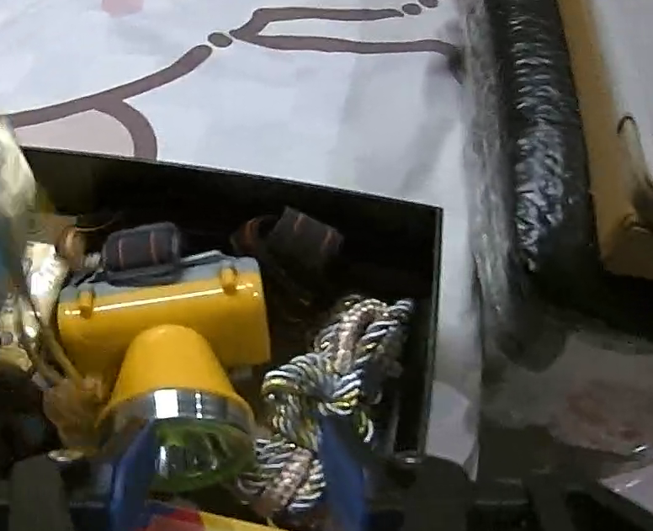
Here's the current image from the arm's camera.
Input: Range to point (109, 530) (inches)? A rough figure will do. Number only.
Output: 3
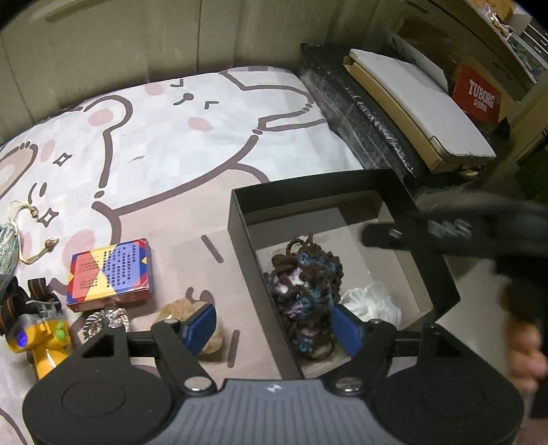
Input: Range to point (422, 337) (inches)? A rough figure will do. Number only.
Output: 3
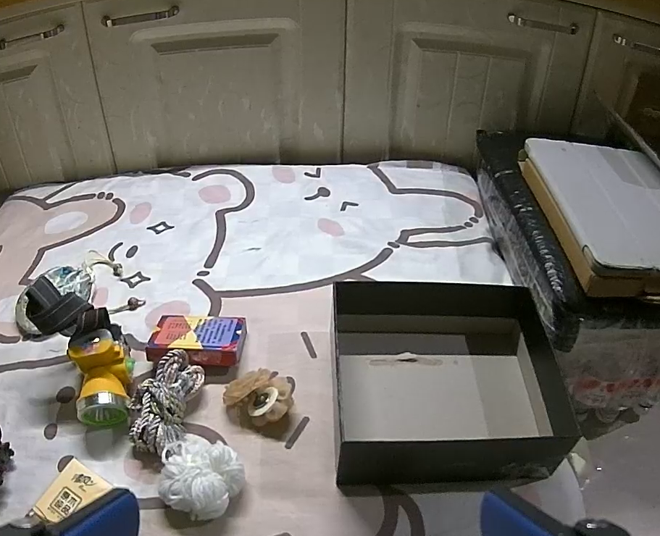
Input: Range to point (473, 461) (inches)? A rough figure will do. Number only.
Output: 13
